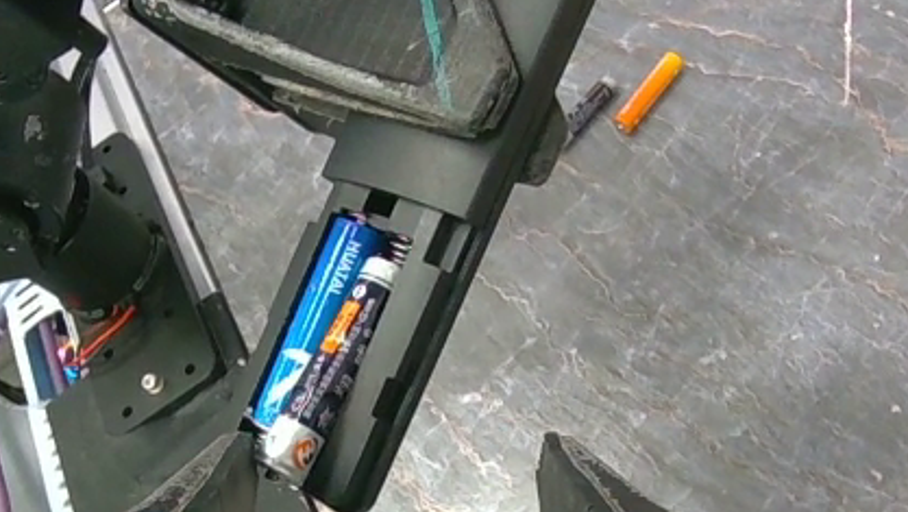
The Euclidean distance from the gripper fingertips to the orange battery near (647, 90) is 0.305 m.
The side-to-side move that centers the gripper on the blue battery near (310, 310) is 0.015 m to the left.
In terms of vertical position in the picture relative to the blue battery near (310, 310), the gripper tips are further down.
